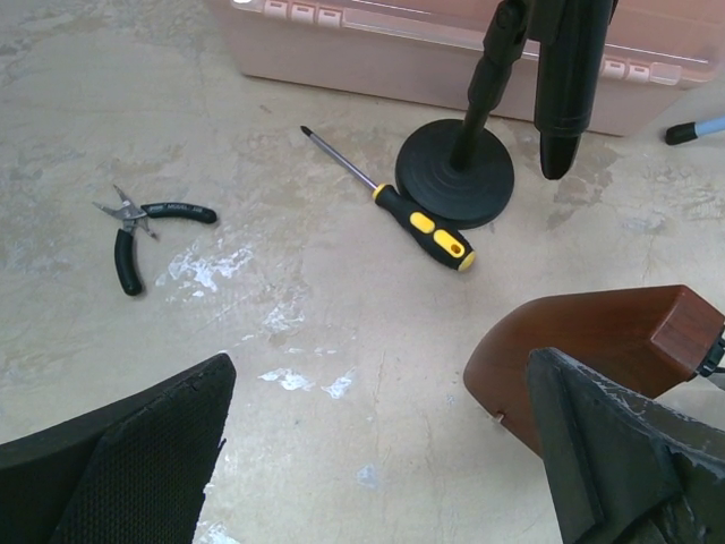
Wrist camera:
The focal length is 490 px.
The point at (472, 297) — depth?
Estimated at 0.409 m.

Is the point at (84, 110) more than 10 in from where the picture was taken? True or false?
True

